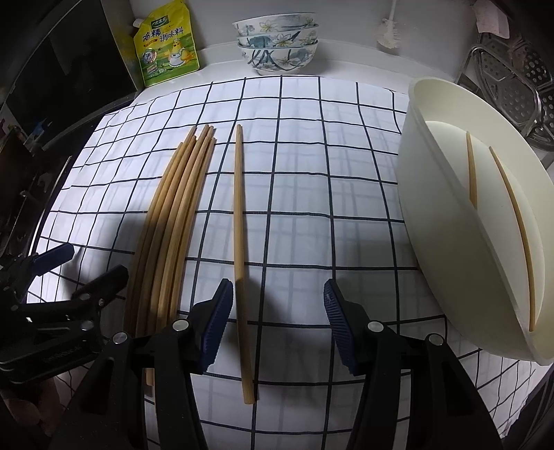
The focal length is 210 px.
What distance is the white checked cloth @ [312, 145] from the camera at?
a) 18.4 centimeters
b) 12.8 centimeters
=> a
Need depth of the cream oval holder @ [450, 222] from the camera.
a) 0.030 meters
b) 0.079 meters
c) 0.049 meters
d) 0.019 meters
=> b
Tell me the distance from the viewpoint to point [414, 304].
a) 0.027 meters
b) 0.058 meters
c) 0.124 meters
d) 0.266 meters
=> c
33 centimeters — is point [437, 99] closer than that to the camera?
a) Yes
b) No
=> a
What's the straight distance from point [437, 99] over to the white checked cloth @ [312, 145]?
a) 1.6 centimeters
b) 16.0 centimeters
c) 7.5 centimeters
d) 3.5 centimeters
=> b
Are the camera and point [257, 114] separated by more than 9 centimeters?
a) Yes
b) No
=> a
